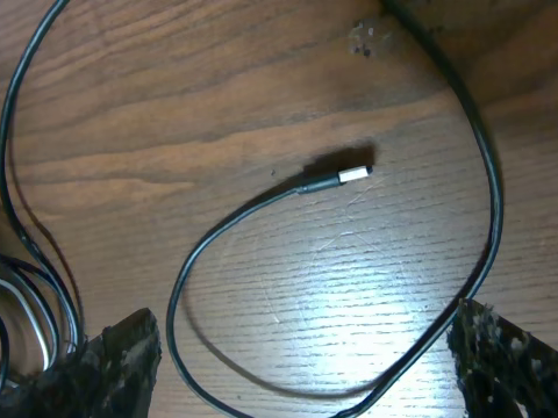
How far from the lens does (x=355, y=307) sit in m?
0.187

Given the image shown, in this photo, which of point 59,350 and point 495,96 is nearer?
point 495,96

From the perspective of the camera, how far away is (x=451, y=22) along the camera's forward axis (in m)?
0.146

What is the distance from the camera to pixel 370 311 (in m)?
0.185

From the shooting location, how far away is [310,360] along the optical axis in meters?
0.203

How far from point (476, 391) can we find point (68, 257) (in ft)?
0.820

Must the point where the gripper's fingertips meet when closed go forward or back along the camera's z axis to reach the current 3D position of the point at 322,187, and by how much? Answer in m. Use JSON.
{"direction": "forward", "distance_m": 0.081}

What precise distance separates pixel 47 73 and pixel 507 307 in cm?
27.4

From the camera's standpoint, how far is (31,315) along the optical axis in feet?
0.904

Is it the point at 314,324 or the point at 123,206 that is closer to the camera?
the point at 314,324

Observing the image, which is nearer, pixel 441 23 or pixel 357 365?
pixel 441 23

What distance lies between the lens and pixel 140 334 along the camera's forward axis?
0.287 ft

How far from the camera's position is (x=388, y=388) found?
18.8 cm

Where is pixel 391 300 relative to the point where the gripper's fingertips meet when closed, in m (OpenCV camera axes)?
(0.050, 0.010, 0.085)

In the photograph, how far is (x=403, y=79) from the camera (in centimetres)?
15.7

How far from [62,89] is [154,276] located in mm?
122

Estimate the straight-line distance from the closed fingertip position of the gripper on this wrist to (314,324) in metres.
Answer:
0.107

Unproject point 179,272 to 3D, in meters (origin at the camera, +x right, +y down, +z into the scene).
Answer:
(-0.057, 0.036, 0.219)

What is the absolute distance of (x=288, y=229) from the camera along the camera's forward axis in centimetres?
19.1

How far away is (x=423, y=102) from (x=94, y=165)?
185 mm

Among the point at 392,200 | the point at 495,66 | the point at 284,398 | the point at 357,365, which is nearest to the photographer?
the point at 495,66

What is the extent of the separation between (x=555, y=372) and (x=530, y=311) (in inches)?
4.74

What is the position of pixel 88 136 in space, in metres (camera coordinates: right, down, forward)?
(-0.111, -0.042, 0.224)

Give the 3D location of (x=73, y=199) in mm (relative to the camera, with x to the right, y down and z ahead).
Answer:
(-128, -6, 239)

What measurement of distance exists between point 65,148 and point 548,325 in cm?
27.1

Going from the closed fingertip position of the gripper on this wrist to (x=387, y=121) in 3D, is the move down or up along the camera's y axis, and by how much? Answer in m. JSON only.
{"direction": "up", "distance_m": 0.073}

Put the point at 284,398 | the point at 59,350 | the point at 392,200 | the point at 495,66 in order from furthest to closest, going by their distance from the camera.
1. the point at 59,350
2. the point at 284,398
3. the point at 392,200
4. the point at 495,66
